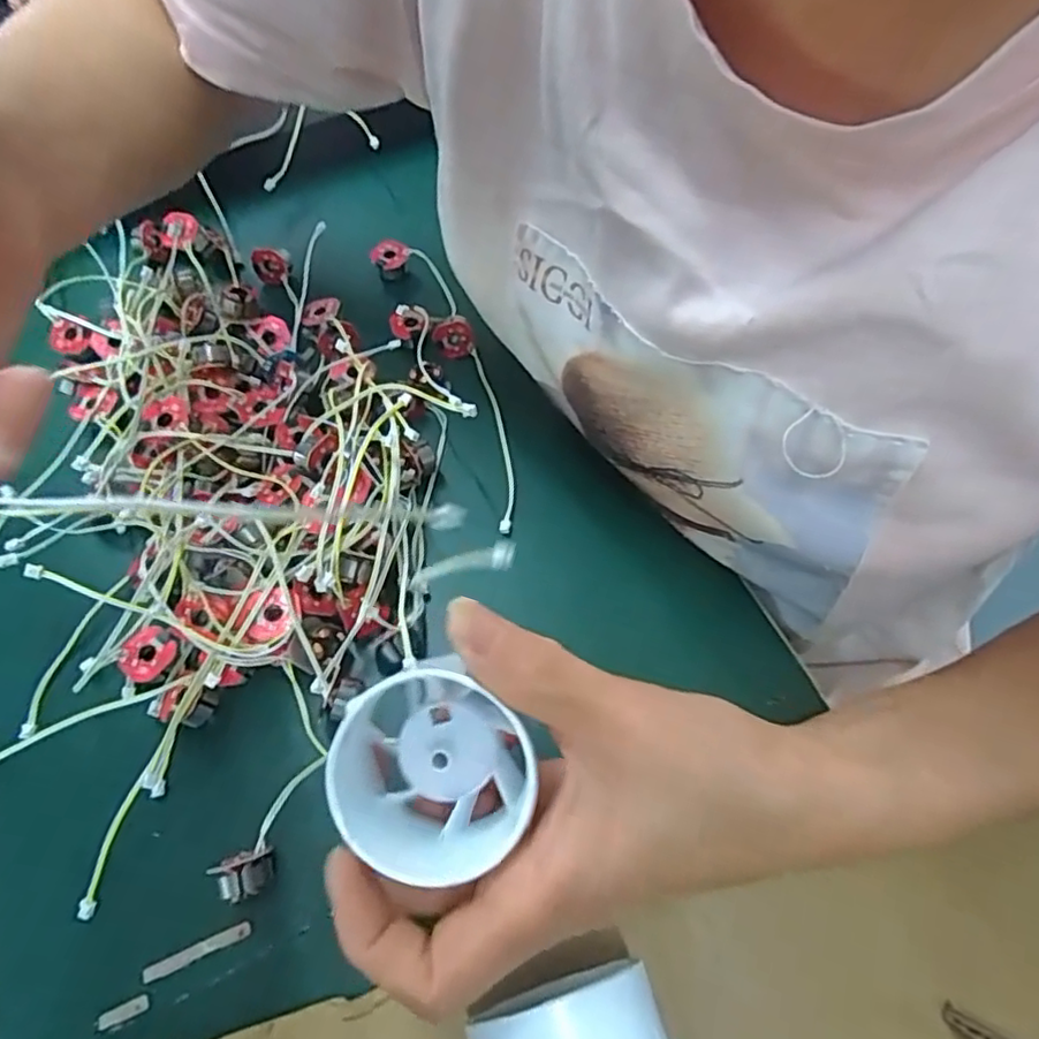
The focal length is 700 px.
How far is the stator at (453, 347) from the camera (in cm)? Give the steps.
Opposite edges: (437, 320), (511, 533)
Real size ≈ 10.3 cm
Apparent size = √((511 - 437)² + (533 - 320)²) = 225 px
Depth = focal length · real size / apparent size = 700 · 10.3 / 225 = 32.0 cm
